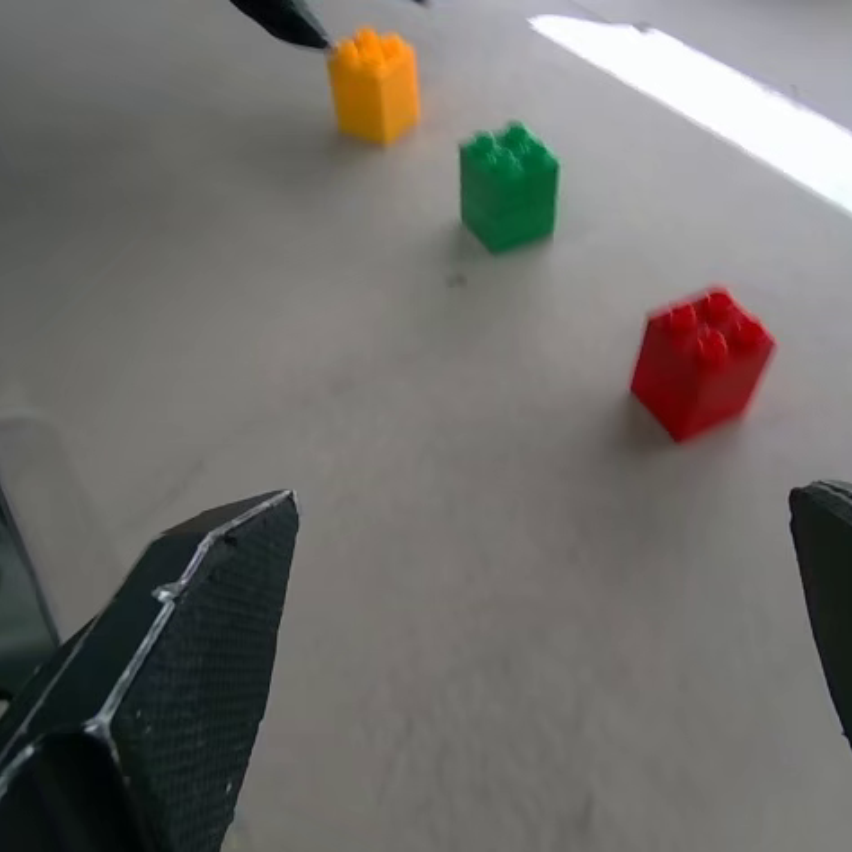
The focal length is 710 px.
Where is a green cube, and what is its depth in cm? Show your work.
Location: (509, 175)
Edge pixels: (507, 126), (511, 247)
Span in the image = sqrt((511 - 507)^2 + (247 - 126)^2) = 121 px
Real span: about 4.7 cm
Distance = focal length * real span / span in the image = 710 * 4.7 / 121 = 27.6 cm
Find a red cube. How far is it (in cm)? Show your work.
Location: (705, 351)
Edge pixels: (648, 407), (749, 315)
Span in the image = sqrt((749 - 648)^2 + (407 - 315)^2) = 137 px
Real span: about 4.4 cm
Distance = focal length * real span / span in the image = 710 * 4.4 / 137 = 22.8 cm
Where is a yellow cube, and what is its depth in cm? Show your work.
Location: (371, 67)
Edge pixels: (331, 87), (417, 87)
Span in the image = 417 - 331 = 86 px
Real span: about 4.1 cm
Distance = focal length * real span / span in the image = 710 * 4.1 / 86 = 33.8 cm
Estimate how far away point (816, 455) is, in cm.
23.4
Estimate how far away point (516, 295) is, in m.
0.28
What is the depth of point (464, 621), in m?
0.20
